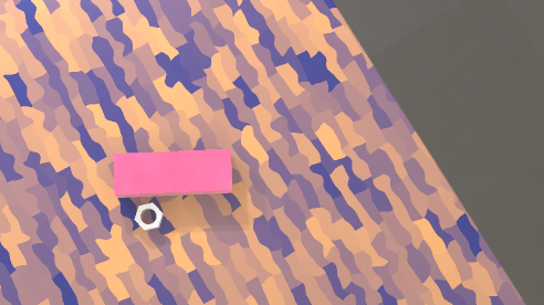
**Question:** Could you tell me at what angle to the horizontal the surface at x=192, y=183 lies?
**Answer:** 0 deg

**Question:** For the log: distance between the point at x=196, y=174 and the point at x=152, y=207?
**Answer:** 7.3 centimeters

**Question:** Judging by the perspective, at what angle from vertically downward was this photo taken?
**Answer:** 10 deg

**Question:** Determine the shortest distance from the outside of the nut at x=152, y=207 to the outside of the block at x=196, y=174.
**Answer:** 1.0 centimeters

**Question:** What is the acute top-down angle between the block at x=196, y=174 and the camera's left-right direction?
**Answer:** 3 deg

